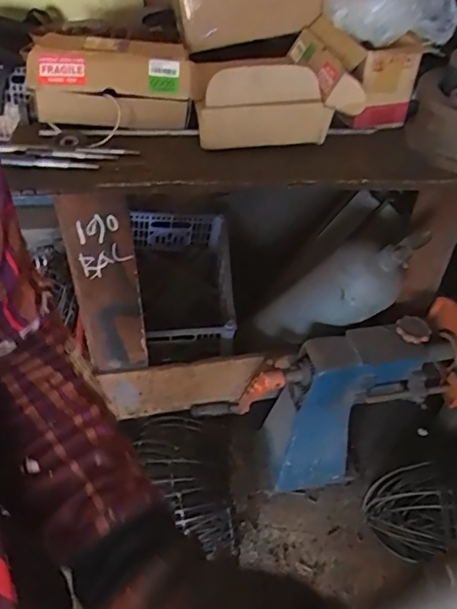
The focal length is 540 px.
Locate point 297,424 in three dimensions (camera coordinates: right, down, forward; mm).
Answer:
(151, 265, 1194)

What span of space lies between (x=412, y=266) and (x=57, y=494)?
0.996 m

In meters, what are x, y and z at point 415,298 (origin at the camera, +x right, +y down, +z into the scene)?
(0.432, -0.014, 1.254)

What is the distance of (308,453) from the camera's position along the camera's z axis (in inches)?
48.61

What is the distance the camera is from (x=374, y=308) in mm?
1122

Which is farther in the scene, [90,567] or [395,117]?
[395,117]

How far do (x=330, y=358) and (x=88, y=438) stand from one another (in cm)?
81.2

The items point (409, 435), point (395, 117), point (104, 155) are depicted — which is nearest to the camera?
point (104, 155)

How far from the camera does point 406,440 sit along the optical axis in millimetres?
1528

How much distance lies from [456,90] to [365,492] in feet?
3.094

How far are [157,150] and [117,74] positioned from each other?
14.1cm

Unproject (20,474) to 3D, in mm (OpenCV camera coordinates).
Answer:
(-129, 105, 330)

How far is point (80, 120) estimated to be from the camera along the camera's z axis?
3.026 feet

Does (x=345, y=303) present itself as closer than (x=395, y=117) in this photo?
No

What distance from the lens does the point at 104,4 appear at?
1.639 metres

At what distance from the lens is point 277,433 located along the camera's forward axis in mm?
1282

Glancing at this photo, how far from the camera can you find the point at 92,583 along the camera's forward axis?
32.0 cm

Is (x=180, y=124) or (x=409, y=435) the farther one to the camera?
(x=409, y=435)

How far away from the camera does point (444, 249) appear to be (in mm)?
1166

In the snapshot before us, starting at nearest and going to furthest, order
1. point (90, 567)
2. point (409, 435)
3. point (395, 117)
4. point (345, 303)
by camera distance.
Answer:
1. point (90, 567)
2. point (395, 117)
3. point (345, 303)
4. point (409, 435)

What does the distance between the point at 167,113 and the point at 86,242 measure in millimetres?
269

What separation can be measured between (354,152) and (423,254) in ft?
0.989

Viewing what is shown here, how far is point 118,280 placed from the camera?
102.3 cm
